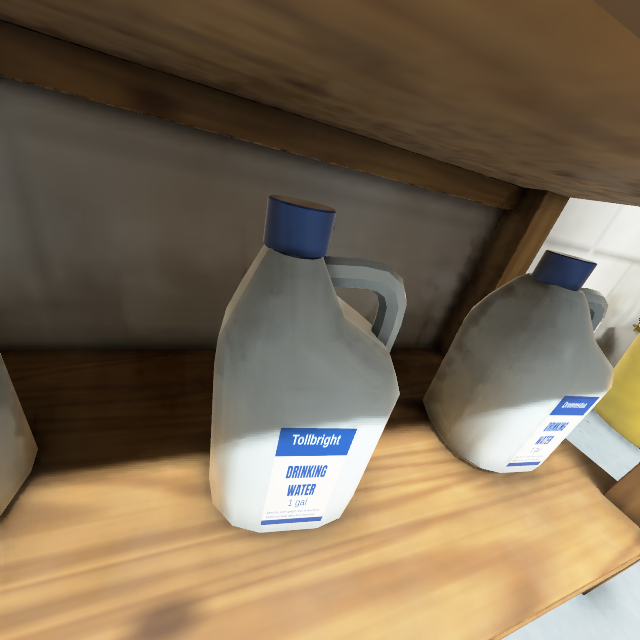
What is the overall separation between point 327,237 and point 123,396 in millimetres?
330

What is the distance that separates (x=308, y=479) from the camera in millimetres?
208

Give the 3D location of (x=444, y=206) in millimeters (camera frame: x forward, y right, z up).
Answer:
(464, 211, 192)

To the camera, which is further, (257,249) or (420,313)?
(420,313)

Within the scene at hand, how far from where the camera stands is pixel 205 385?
15.12 inches

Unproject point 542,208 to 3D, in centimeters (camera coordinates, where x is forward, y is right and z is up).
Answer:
(45.1, 36.6, 18.3)

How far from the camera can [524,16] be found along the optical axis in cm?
8.5

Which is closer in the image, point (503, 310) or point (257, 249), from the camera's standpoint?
point (503, 310)

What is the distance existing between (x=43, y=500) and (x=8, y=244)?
0.28 meters

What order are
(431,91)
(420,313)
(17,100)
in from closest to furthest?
(431,91) < (17,100) < (420,313)

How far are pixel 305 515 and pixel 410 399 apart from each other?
10.80 inches

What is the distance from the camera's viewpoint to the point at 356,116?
26.1 centimetres

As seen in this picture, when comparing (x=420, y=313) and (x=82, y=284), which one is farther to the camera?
(x=420, y=313)

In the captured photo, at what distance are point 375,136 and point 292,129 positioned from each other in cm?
10.2

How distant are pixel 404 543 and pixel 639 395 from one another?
0.85 metres

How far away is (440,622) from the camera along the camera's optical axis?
0.22m

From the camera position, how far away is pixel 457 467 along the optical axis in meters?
0.35

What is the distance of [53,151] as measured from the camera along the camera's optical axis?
289mm

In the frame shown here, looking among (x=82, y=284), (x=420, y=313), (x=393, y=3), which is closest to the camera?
(x=393, y=3)

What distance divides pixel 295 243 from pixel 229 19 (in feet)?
0.36

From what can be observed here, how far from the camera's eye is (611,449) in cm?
66.9

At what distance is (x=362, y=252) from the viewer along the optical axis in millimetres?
460

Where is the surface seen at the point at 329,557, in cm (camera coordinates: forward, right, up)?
(24.0, 0.8, -20.8)
